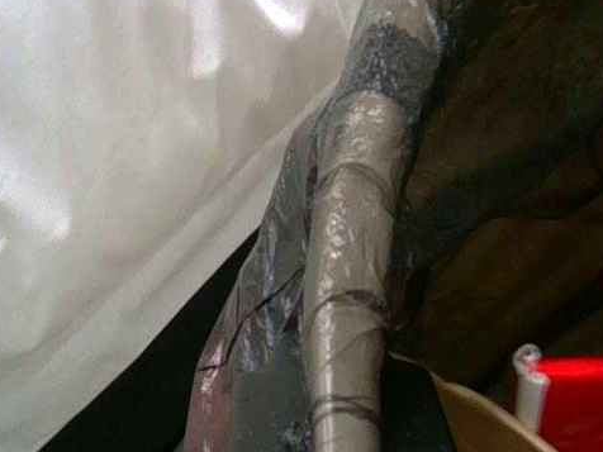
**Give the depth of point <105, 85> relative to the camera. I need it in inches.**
~11.1 inches

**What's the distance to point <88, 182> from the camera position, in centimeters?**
~28.3 centimeters

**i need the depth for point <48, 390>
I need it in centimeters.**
~30.2 centimeters

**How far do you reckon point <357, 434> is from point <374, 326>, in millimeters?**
~16 millimeters

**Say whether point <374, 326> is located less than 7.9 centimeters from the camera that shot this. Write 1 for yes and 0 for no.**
0

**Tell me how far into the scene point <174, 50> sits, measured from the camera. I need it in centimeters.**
~31.1 centimeters

